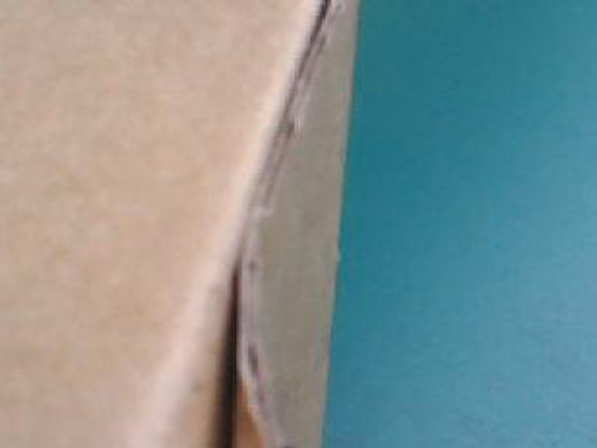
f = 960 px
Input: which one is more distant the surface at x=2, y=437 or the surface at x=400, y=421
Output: surface at x=400, y=421
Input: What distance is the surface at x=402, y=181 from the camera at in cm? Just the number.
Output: 34.0
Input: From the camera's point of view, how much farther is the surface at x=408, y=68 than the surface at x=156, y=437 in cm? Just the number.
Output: 29.6
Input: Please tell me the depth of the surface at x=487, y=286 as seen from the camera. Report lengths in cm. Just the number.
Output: 31.3
